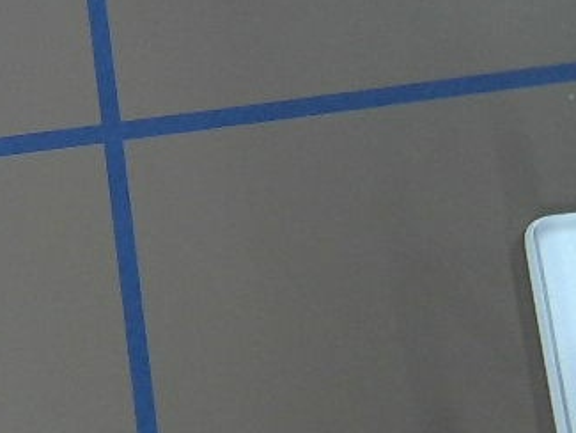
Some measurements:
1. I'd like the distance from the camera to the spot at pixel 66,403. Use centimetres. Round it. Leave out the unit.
40
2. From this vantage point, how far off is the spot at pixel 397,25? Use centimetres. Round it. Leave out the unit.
45
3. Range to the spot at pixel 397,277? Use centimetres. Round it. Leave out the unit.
43
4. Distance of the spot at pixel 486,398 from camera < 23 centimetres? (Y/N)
N
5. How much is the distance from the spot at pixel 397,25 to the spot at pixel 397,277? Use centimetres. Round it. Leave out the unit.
13
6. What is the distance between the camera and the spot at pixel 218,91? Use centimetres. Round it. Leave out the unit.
43
